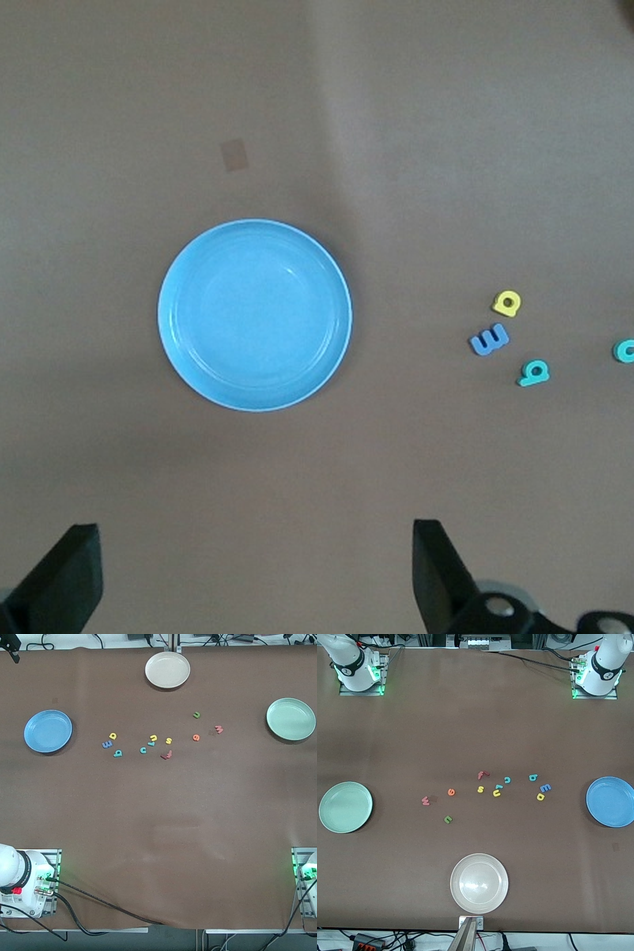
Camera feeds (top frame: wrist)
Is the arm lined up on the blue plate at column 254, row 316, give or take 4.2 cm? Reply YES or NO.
NO.
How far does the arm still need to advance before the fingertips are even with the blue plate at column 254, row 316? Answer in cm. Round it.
40 cm.
